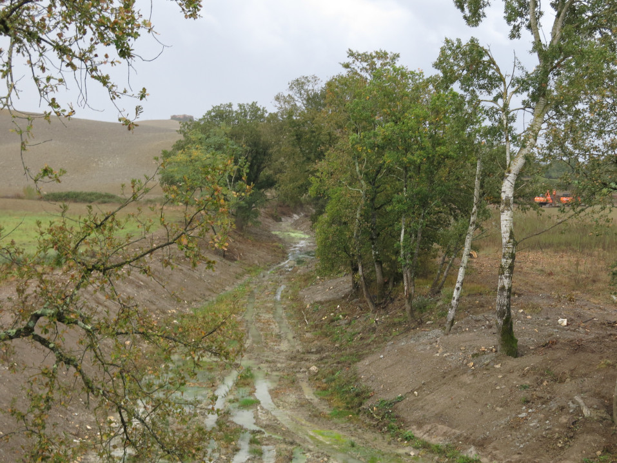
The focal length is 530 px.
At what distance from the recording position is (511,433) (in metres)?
13.5

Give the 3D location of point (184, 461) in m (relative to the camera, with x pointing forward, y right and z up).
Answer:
(7.98, -1.87, -3.47)

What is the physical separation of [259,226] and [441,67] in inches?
1806

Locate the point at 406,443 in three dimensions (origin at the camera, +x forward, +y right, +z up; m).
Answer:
(15.20, 2.82, -6.09)

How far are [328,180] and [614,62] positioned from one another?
15140 mm

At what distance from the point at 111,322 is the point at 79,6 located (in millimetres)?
4927

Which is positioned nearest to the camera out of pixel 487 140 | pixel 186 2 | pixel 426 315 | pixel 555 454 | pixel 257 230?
pixel 186 2

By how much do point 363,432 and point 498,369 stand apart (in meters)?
4.58

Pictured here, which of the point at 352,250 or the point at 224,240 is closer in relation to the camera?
the point at 224,240

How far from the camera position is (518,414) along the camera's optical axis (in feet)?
46.2

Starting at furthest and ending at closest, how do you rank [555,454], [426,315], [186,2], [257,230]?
[257,230] → [426,315] → [555,454] → [186,2]

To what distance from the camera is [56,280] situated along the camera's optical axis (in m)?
9.39

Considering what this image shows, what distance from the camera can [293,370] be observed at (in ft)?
73.9

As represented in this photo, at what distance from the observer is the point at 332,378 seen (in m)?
21.1

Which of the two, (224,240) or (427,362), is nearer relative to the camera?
(224,240)

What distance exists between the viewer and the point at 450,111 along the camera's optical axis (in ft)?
59.2

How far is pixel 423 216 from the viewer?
22328 millimetres

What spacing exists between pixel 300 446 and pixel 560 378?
7.50 meters

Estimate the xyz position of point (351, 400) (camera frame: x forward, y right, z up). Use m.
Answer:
(18.78, 1.54, -6.01)

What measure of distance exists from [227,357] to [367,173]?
59.6 feet

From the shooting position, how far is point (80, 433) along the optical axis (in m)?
15.2

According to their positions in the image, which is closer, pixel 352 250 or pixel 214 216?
pixel 214 216

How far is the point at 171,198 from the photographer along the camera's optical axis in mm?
8000
